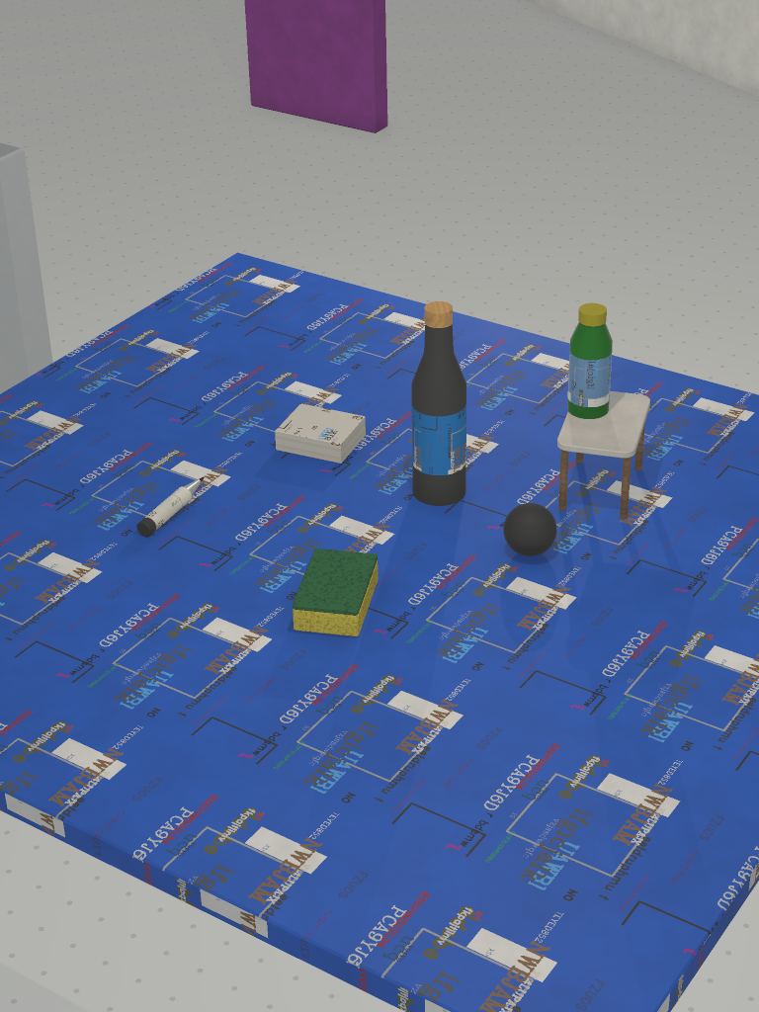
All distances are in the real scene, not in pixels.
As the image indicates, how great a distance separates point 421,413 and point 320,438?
6.95 inches

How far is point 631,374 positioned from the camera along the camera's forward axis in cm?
225.7

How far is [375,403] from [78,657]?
581 millimetres

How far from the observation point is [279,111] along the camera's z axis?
16.532 ft

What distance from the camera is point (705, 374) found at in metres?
3.714

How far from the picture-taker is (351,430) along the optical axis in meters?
2.101

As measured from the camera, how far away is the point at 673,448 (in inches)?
82.83

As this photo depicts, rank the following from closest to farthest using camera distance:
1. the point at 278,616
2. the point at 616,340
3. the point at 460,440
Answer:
the point at 278,616
the point at 460,440
the point at 616,340

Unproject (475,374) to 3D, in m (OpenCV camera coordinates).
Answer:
(0.121, -0.166, 2.266)

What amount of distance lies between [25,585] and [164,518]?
0.175 m

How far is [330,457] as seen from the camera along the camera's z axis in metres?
2.091

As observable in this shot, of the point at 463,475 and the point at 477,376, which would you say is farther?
the point at 477,376

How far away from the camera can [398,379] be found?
2.259m

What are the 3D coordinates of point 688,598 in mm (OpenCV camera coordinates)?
(318, 95, 1852)

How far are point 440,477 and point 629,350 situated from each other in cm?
189.9

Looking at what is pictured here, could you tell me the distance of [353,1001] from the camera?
7.624 feet

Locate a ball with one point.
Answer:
(530, 529)

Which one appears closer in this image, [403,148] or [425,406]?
[425,406]
